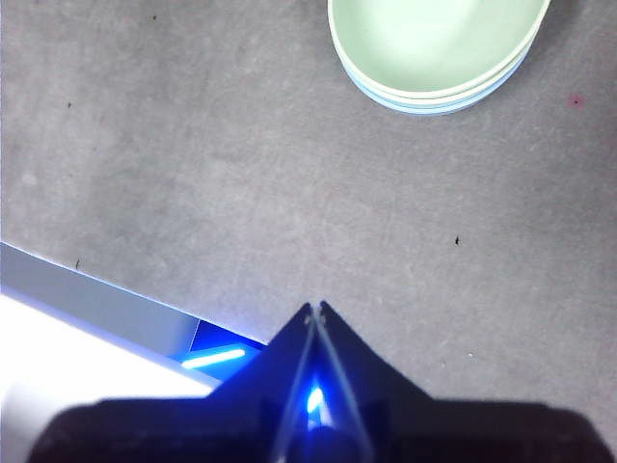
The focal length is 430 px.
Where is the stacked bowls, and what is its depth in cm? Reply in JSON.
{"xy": [434, 49], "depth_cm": 34.8}
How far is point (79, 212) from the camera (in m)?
0.423
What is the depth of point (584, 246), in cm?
31.5
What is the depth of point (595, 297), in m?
0.312
